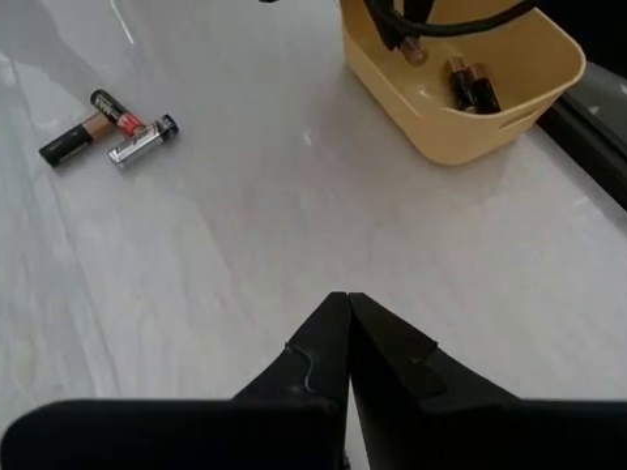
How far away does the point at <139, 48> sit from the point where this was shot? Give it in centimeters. Roughly 33.7cm from the viewpoint.
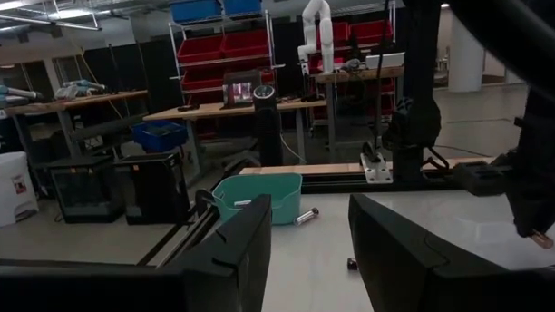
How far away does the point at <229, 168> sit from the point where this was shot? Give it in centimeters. Roughly 340.1cm from the viewpoint.
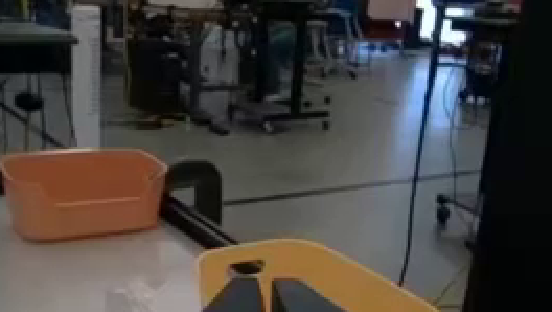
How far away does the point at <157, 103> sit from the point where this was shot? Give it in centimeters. Roughly 494.7cm from the viewpoint.
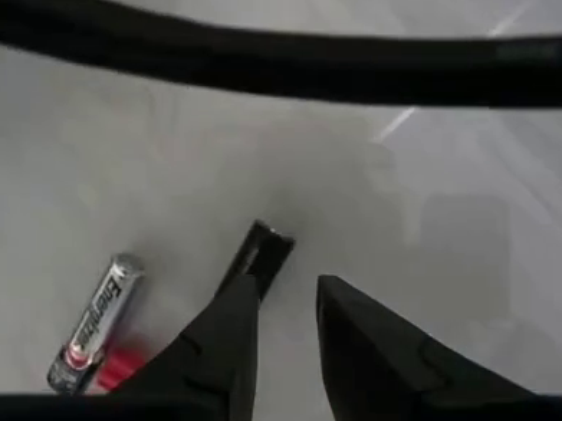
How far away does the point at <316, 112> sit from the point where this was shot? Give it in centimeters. Roughly 13.7cm from the viewpoint.
